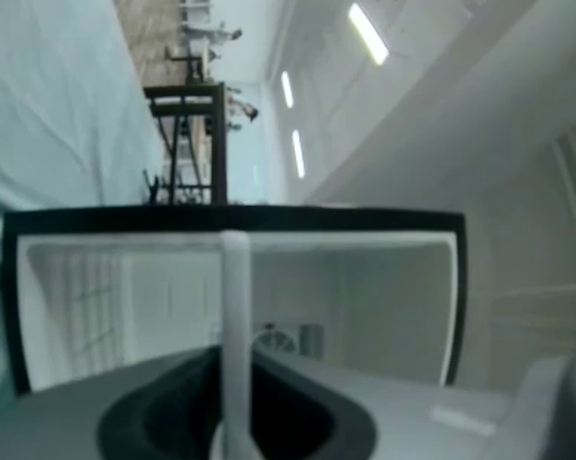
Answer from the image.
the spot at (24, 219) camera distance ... 0.096 m
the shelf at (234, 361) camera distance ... 0.078 m
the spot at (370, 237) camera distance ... 0.191 m
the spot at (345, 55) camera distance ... 2.790 m
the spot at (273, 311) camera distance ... 0.357 m
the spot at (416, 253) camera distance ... 0.252 m
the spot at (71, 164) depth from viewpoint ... 0.206 m
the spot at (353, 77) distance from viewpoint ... 2.726 m
